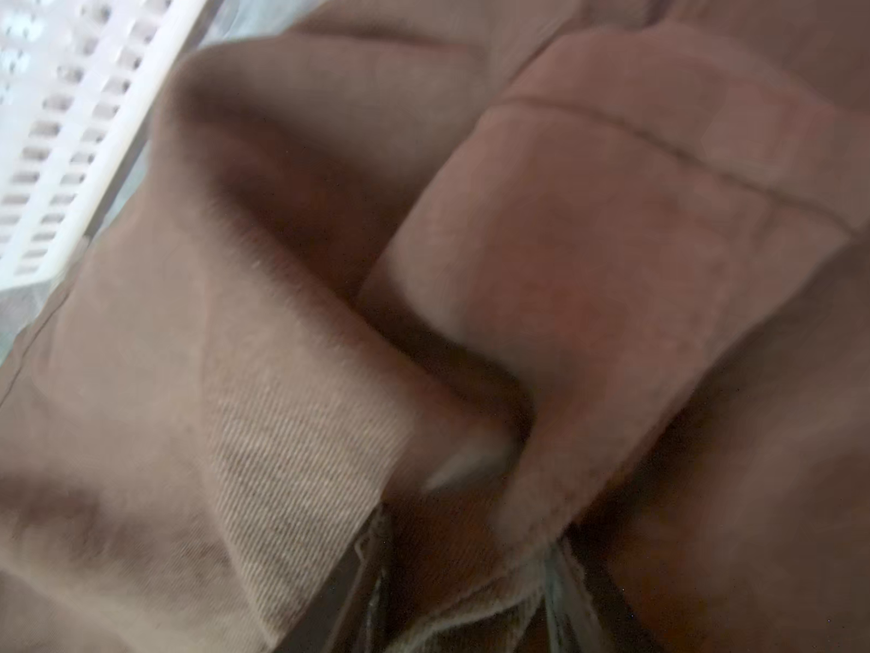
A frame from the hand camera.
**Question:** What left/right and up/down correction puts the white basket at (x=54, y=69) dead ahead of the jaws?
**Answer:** left by 11.8 centimeters and up by 10.0 centimeters

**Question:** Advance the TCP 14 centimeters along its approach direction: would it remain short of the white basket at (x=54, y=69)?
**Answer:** no

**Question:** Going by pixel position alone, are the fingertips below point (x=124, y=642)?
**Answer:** no

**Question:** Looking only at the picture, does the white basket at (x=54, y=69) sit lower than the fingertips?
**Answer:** no

